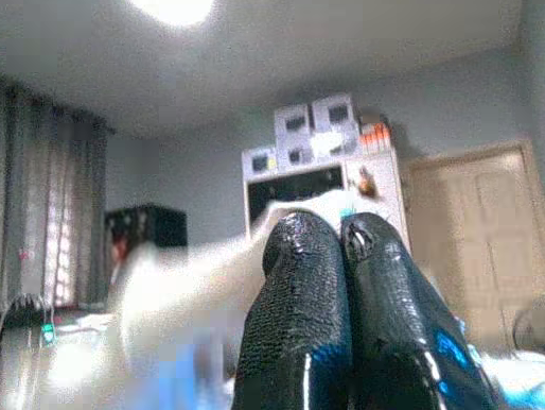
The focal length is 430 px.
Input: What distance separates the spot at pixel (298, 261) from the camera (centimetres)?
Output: 7.2 cm
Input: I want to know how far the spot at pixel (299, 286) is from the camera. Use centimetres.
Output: 6.7 cm
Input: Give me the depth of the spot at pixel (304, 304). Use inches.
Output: 2.5 in
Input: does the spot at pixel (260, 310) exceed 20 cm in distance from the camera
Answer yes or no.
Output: no
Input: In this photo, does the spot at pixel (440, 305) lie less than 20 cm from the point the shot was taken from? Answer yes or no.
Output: yes
